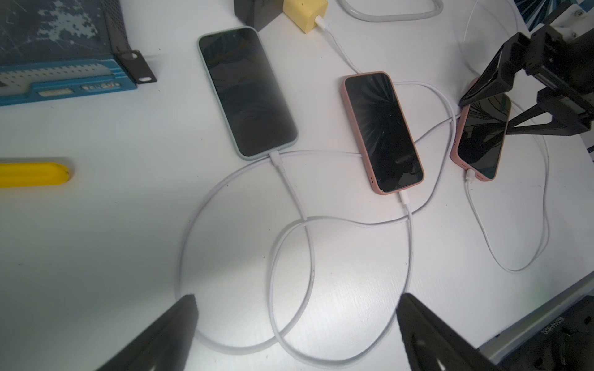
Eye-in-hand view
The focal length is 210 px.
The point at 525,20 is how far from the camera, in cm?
44.1 centimetres
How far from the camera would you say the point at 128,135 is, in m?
0.210 metres
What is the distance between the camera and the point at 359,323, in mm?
223 millimetres
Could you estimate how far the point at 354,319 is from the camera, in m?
0.222 metres
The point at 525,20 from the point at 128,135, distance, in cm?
75.2 centimetres
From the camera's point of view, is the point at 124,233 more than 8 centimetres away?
yes
